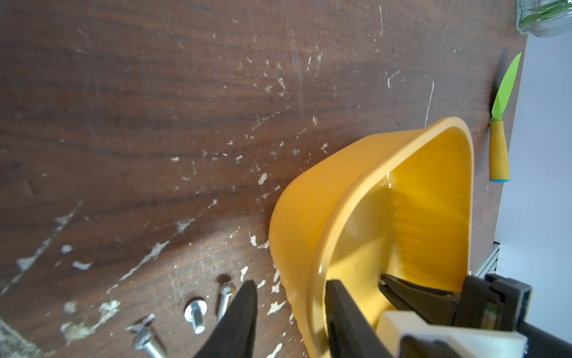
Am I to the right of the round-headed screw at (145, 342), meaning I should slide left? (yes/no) Yes.
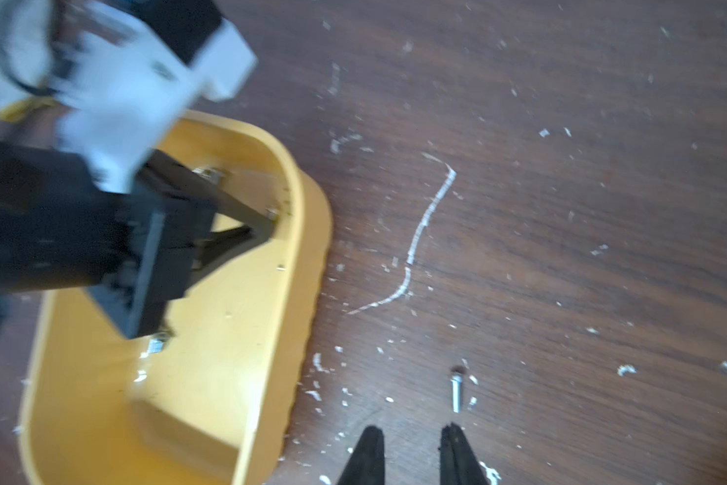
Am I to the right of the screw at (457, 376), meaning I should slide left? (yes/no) No.
